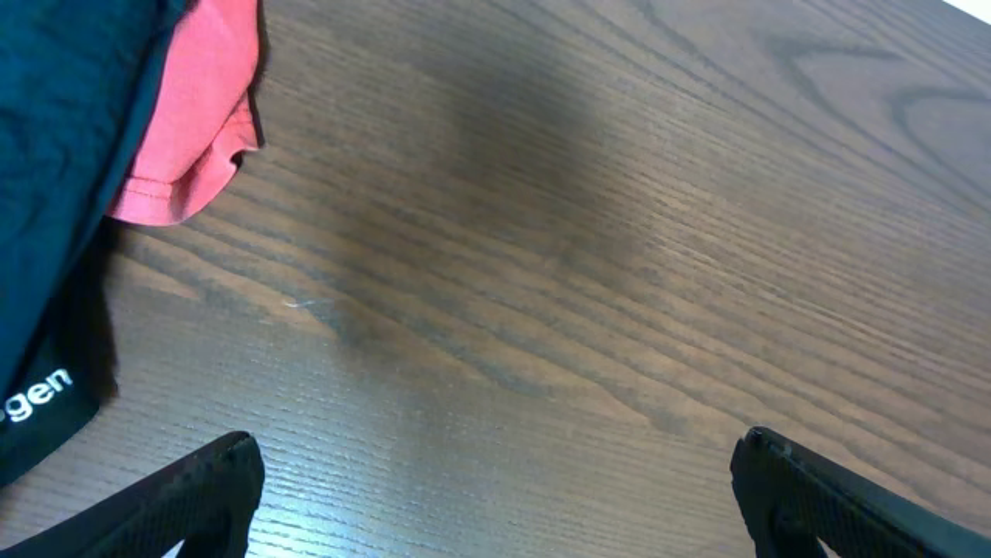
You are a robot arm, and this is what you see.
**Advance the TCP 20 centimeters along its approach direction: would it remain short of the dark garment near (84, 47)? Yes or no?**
no

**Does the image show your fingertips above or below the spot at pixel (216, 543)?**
above

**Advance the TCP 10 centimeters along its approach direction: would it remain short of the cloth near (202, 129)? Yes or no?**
yes

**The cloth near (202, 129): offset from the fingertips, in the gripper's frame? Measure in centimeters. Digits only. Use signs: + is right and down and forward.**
(-12.4, -3.7, 14.3)

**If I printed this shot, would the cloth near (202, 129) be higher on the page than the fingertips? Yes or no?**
yes

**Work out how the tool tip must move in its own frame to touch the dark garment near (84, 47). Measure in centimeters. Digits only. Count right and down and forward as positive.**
(-14.6, -6.9, 12.3)

